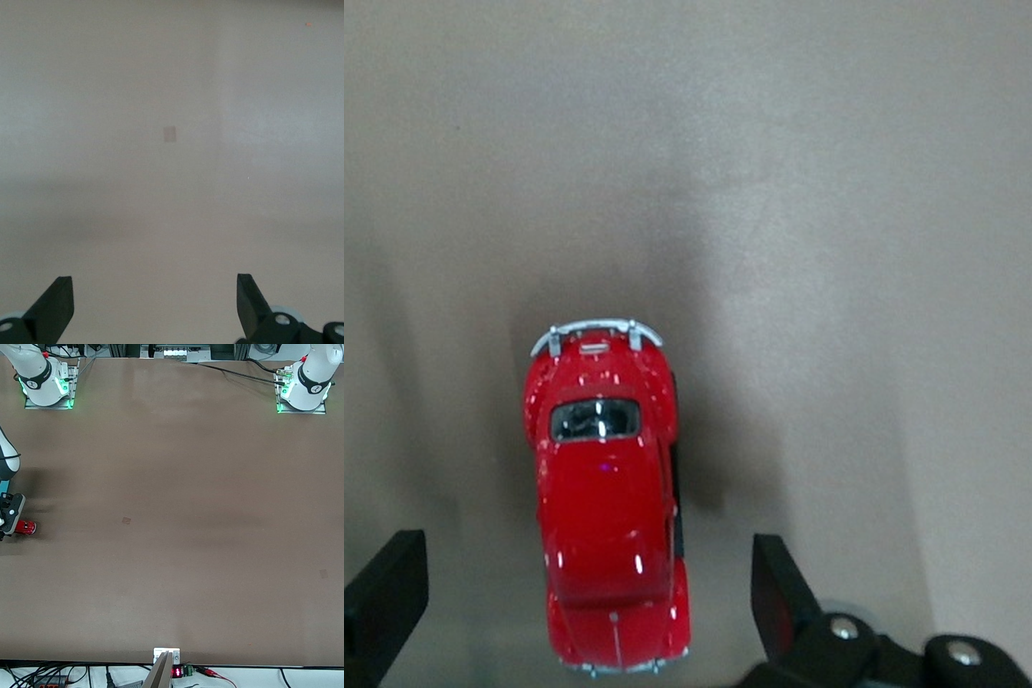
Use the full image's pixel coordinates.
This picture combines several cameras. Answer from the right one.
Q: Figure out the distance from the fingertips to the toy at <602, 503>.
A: 0.040 m
